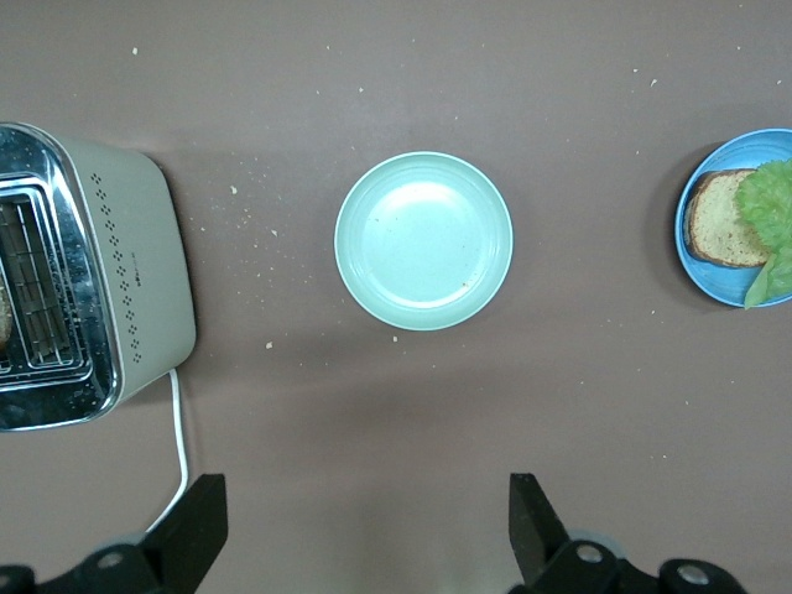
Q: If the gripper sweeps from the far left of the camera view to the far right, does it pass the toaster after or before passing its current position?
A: before
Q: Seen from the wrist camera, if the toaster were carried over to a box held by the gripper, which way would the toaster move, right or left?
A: right
